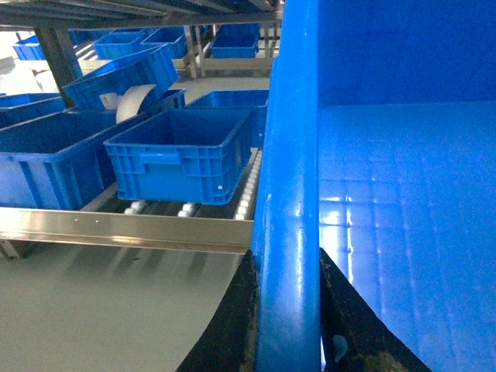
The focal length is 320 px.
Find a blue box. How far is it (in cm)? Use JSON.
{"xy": [179, 159], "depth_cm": 73.0}
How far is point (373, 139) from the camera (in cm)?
29.0
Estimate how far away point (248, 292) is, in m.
0.074
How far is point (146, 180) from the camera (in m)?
0.792
